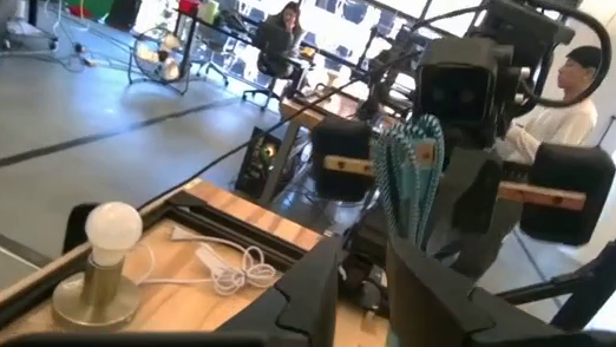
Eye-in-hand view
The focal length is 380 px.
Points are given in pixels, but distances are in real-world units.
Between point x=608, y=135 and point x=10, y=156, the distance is 5.08 meters.
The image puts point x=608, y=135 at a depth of 3.82 meters.
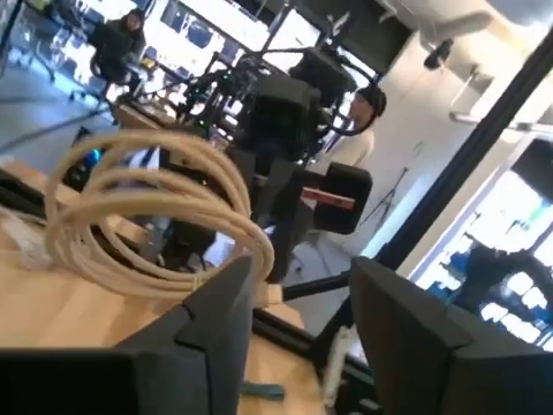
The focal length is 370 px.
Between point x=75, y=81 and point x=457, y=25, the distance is 4.22 meters.
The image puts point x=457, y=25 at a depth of 3.83 meters.
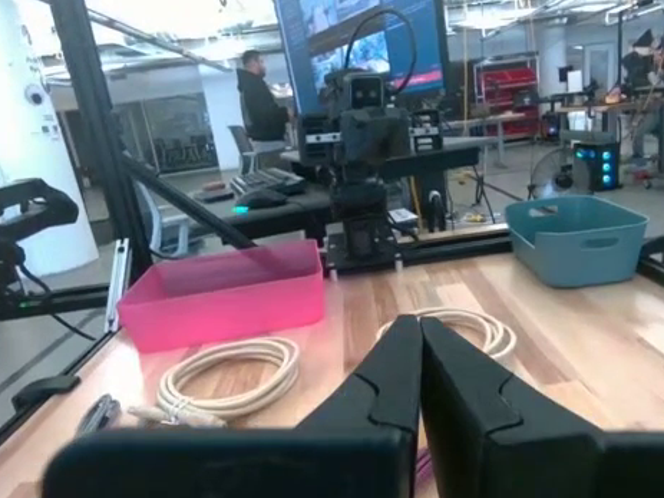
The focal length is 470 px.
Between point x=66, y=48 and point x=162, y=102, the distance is 4.04 meters.
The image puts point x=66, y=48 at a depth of 0.66 meters.
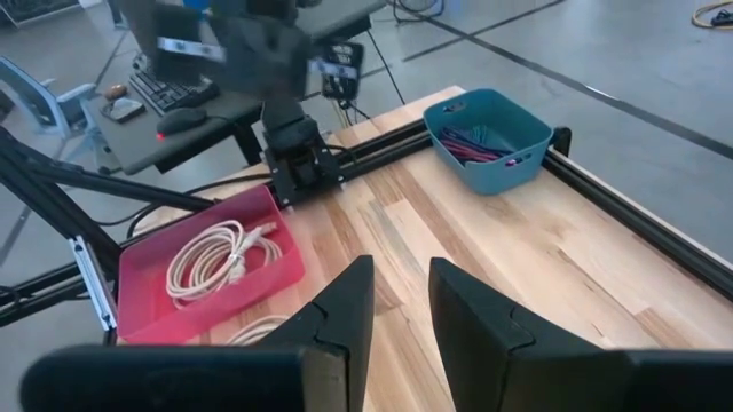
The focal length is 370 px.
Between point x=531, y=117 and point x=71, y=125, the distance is 3.08 meters.
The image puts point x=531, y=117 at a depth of 0.61 meters.
